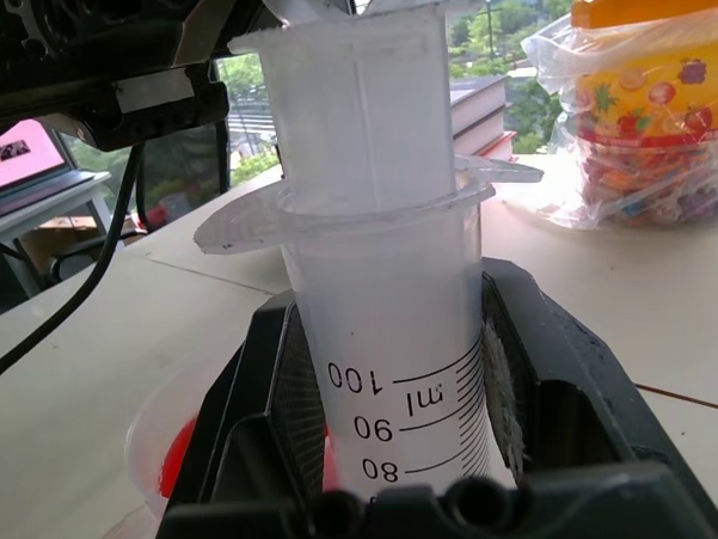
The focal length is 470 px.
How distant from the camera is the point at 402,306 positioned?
74mm

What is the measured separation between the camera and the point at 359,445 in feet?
0.284

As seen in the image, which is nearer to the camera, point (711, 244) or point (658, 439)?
point (658, 439)

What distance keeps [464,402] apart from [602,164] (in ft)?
1.244

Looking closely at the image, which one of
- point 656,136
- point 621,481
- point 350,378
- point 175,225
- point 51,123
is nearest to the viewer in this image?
point 621,481

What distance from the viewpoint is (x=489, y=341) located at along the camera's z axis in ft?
0.269

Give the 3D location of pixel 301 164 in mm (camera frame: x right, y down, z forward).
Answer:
(-9, -16, 71)

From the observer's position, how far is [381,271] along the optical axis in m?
0.071

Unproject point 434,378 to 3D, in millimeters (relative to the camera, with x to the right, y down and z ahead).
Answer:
(13, 18, 80)

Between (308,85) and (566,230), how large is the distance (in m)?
0.419

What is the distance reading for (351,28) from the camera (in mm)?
61

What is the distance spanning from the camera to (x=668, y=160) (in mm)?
375

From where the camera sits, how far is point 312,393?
0.282ft

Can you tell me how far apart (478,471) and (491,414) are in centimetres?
1.3

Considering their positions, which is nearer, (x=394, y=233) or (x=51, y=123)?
(x=394, y=233)

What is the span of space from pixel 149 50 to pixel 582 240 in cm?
39.4

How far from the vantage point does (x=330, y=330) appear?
0.078 m

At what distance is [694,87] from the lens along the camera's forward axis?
0.345 m

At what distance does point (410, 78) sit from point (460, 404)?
0.180ft

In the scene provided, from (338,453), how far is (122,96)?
93 millimetres

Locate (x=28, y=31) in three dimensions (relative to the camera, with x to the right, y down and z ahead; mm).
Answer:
(-69, -50, 96)

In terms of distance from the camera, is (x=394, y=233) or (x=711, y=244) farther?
(x=711, y=244)

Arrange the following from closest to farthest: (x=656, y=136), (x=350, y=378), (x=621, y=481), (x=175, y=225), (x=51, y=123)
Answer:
(x=621, y=481) → (x=350, y=378) → (x=51, y=123) → (x=656, y=136) → (x=175, y=225)
